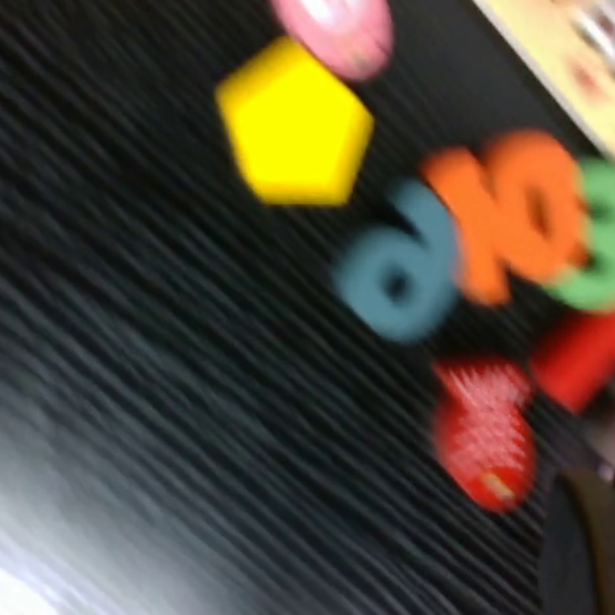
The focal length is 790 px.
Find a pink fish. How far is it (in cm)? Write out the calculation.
Location: (332, 20)
Opposite edges: (286, 32), (393, 32)
Size in the image = 393 - 286 = 107 px
Real size: about 2.9 cm
Depth = focal length * real size / size in the image = 790 * 2.9 / 107 = 21.4 cm
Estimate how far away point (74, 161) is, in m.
0.202
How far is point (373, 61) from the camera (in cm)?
21.0
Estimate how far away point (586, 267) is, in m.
0.240
